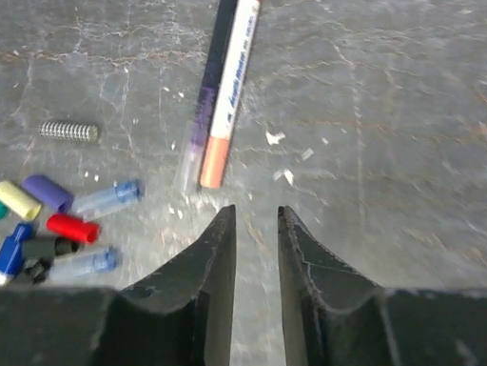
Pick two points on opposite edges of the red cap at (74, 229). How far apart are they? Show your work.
True span ≈ 3.2 cm
Edge pixels: (48, 221), (97, 236)
Apparent span = √((97 - 48)² + (236 - 221)²) = 51 px
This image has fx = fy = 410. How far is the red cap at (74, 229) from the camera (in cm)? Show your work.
Depth = focal length × true span / apparent span = 410 × 3.2 / 51 = 25.7 cm
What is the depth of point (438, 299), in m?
0.034
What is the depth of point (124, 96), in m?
0.265
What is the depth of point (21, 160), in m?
0.273
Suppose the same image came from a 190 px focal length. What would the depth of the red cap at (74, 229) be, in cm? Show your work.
Depth = focal length × true span / apparent span = 190 × 3.2 / 51 = 11.9 cm
